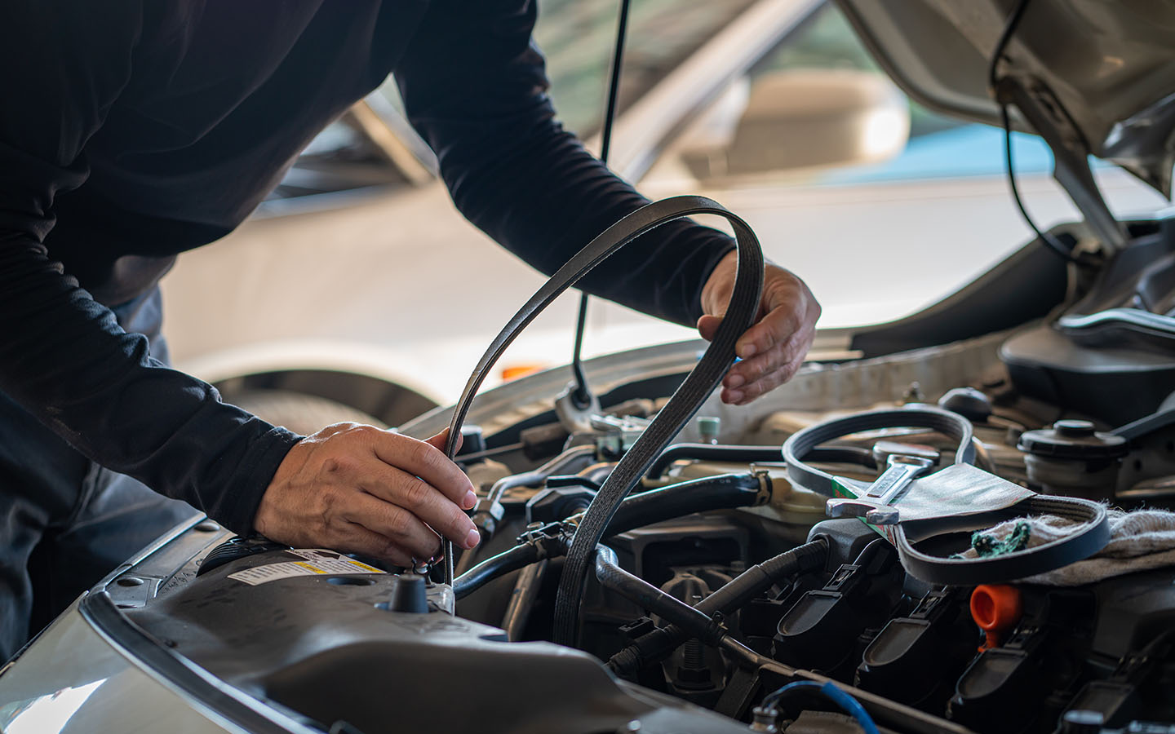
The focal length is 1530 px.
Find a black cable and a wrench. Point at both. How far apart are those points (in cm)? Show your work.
Black cable: at (720, 605), depth ≈ 100.1 cm
Wrench: at (881, 491), depth ≈ 103.5 cm
Gap in the image plane ≈ 13.3 cm
Depth gap = 103.5 − 100.1 = 3.4 cm
Straight-line distance = √(gap in the image plane² + depth gap²) = √(13.3² + 3.4²) = 13.7 cm
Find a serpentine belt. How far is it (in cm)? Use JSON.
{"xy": [667, 415], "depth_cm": 106.5}
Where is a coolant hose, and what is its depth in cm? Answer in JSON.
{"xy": [624, 522], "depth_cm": 112.9}
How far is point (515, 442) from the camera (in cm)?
155.7
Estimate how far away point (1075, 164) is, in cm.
164.8
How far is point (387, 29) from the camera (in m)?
1.342
